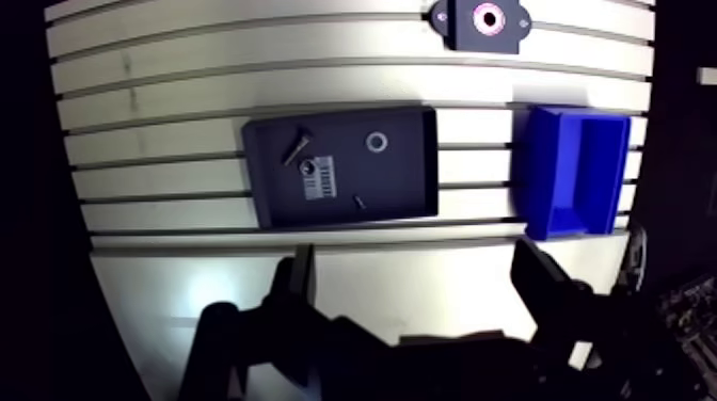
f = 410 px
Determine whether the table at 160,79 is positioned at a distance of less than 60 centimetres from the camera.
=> Yes
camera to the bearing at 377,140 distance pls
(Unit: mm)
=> 454
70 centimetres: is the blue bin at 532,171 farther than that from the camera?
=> No
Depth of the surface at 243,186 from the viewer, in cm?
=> 48.2
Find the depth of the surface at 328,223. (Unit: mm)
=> 481
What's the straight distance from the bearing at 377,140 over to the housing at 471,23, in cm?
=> 16.7
